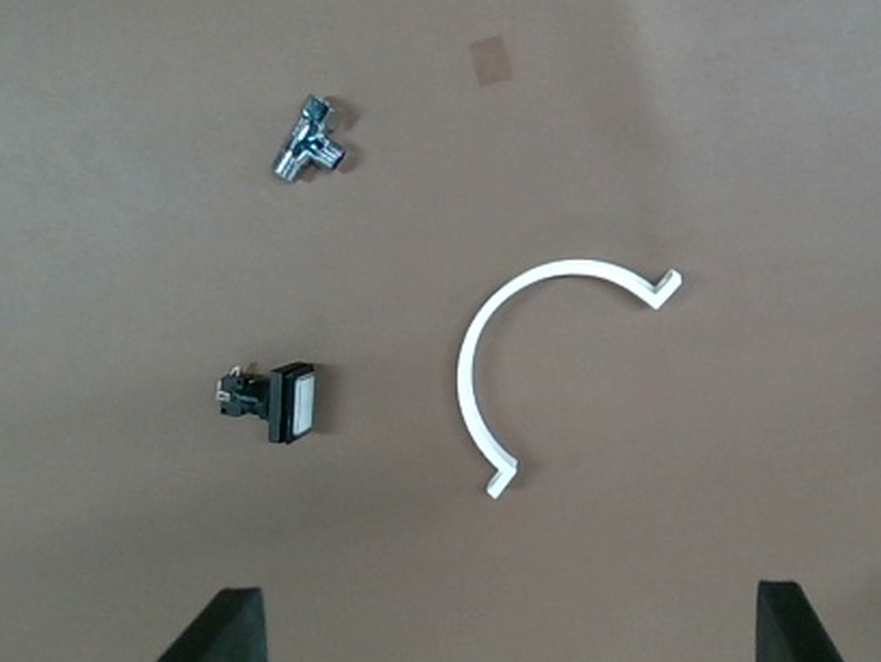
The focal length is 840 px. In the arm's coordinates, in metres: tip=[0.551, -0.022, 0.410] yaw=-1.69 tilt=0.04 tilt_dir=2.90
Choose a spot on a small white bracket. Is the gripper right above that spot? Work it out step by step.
Small white bracket: pixel (568, 267)
Spot straight below the gripper: (555, 299)
Error right in the picture ≈ 0.009 m
Error up in the picture ≈ 0.023 m
Picture right, in the arm's axes = (cos(yaw), sin(yaw)) = (cos(-1.69), sin(-1.69)) = (-0.119, -0.993)
Picture up, in the arm's axes = (-sin(yaw), cos(yaw)) = (0.993, -0.119)
Move = error right × picture right + error up × picture up = 0.009 × (-0.119, -0.993) + 0.023 × (0.993, -0.119) = (0.022, -0.012) m
Target = tip + move = (0.551, -0.022) + (0.022, -0.012) = (0.573, -0.034) m
Length of the move = √(0.022² + (-0.012)²) = 0.025 m
Lined up (within 0.02 m)? 0.025 ≥ 0.02, so no
